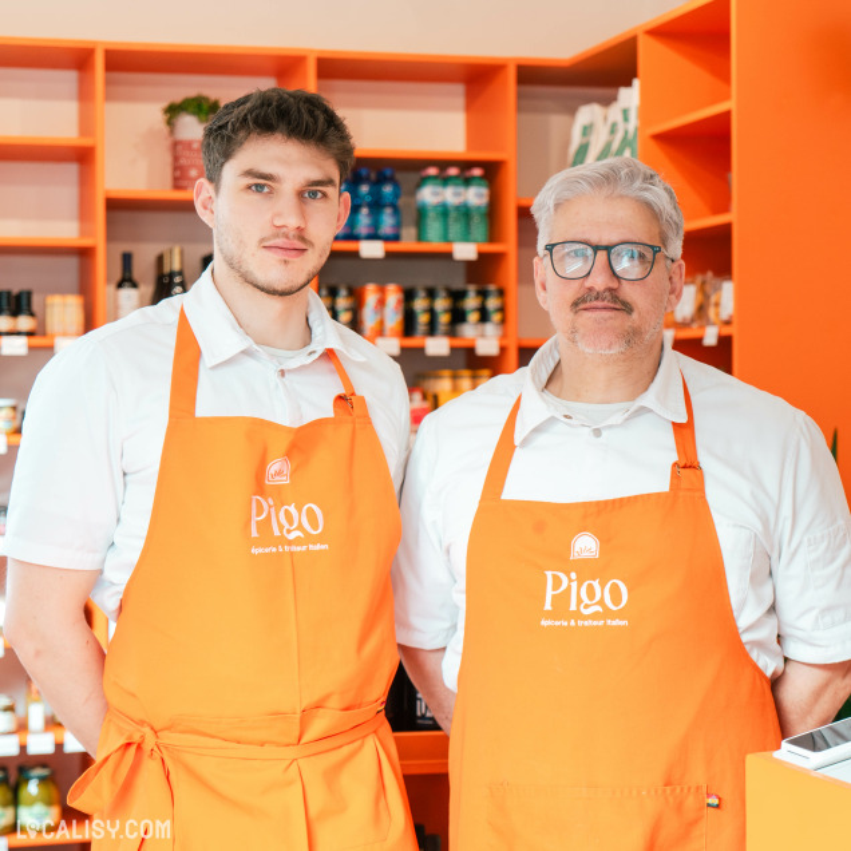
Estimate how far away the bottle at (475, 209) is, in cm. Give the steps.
Edges: (476, 166), (479, 242)
Actual size ≈ 29.9 cm
Size in the image = √((479 - 476)² + (242 - 166)²) = 76 px
Focal length ≈ 1140 px
Depth = focal length × actual size / size in the image = 1140 × 29.9 / 76 = 448.5 cm
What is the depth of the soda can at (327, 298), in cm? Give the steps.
Edges: (327, 285), (330, 317)
Actual size ≈ 12.4 cm
Size in the image = √((330 - 327)² + (317 - 285)²) = 32 px
Depth = focal length × actual size / size in the image = 1140 × 12.4 / 32 = 441.8 cm
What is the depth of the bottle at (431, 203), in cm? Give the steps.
Edges: (428, 166), (432, 242)
Actual size ≈ 29.7 cm
Size in the image = √((432 - 428)² + (242 - 166)²) = 76 px
Depth = focal length × actual size / size in the image = 1140 × 29.7 / 76 = 445.5 cm
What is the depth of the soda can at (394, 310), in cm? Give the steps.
Edges: (394, 283), (393, 337)
Actual size ≈ 20.7 cm
Size in the image = √((394 - 393)² + (337 - 283)²) = 54 px
Depth = focal length × actual size / size in the image = 1140 × 20.7 / 54 = 437.0 cm
